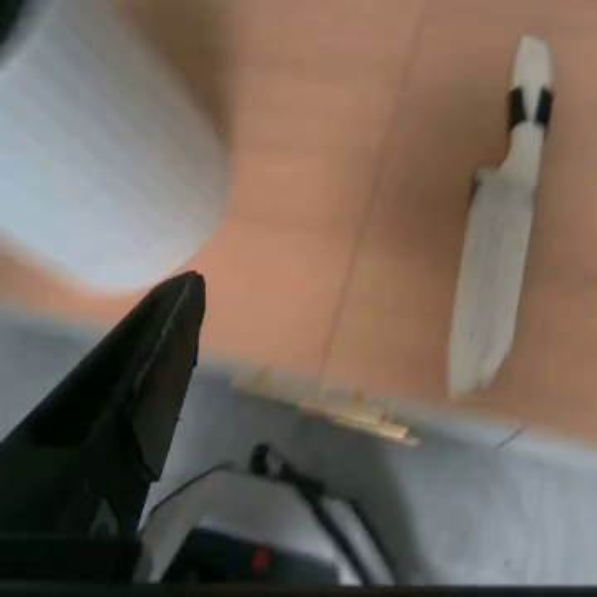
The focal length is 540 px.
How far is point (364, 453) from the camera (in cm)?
113.2
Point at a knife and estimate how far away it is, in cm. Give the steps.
Location: (496, 249)
Edge pixels: (468, 212), (532, 222)
Span in pixels = √((532 - 468)² + (222 - 212)²) = 65 px
Real span ≈ 4.5 cm
Distance = focal length · real span / span in pixels = 540 · 4.5 / 65 = 37.4 cm
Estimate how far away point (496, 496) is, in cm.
106.3
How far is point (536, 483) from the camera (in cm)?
105.2
